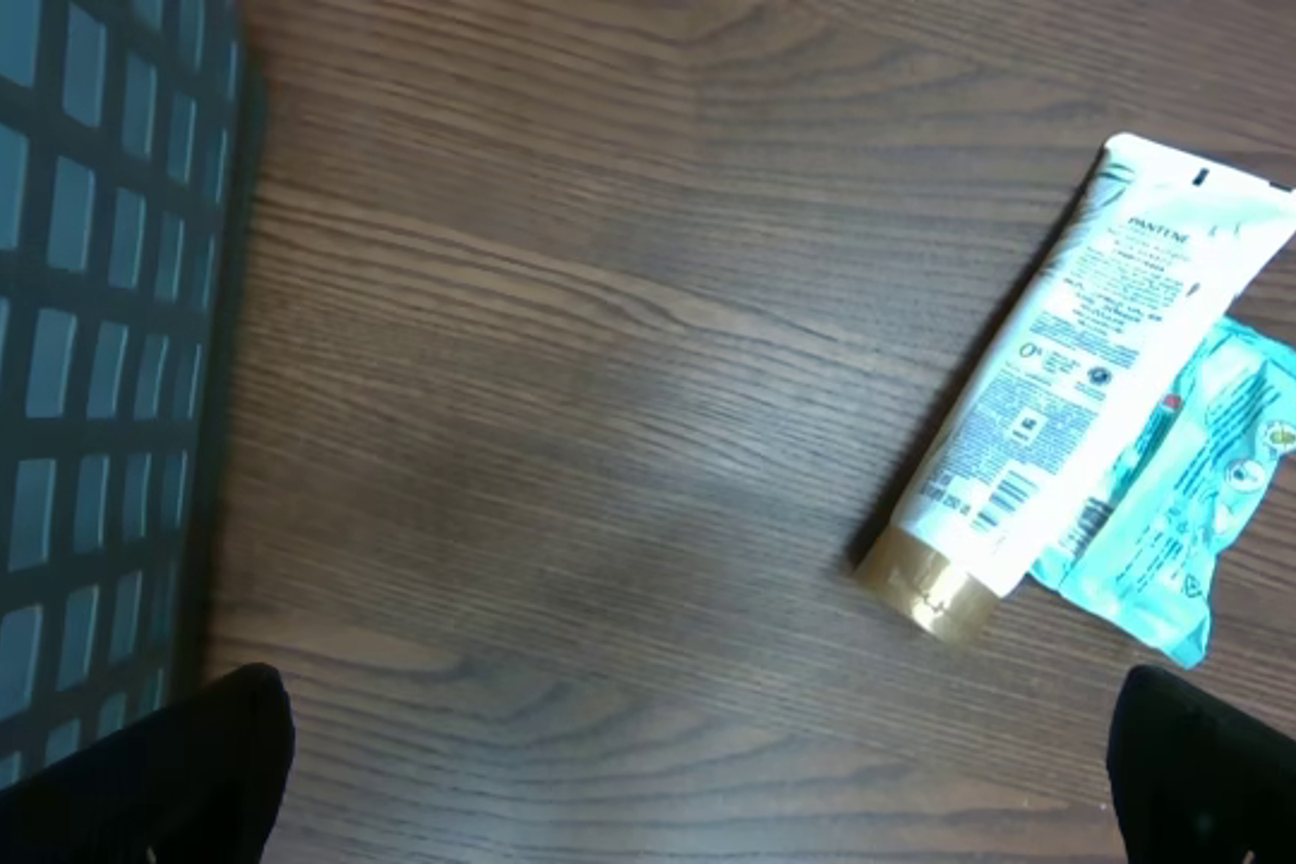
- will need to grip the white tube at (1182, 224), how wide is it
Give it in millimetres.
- 60 mm
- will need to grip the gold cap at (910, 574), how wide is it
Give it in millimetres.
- 24 mm
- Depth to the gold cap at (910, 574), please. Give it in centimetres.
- 27.7 cm
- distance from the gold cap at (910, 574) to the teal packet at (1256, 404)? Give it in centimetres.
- 14.2 cm
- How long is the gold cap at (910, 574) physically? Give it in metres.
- 0.046 m
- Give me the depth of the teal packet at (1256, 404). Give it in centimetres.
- 28.1 cm
